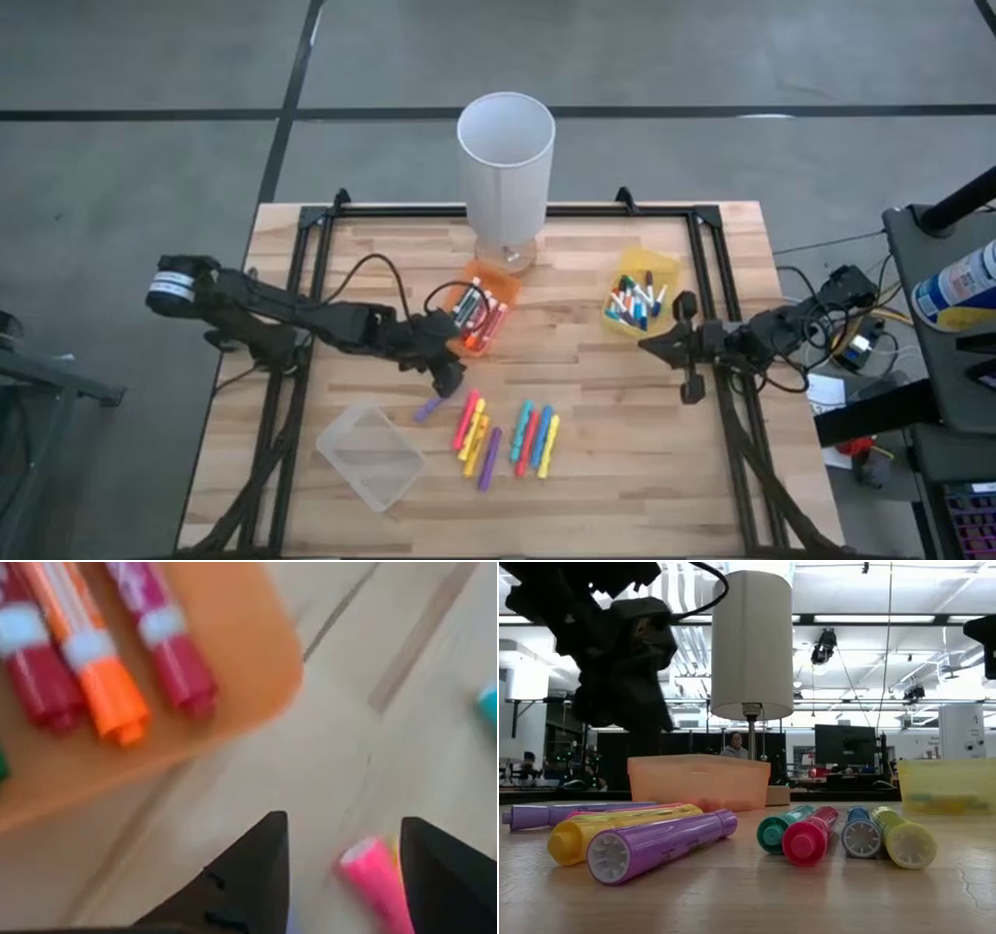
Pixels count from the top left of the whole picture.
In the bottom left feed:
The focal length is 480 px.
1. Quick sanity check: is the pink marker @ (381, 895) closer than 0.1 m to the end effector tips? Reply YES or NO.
YES.
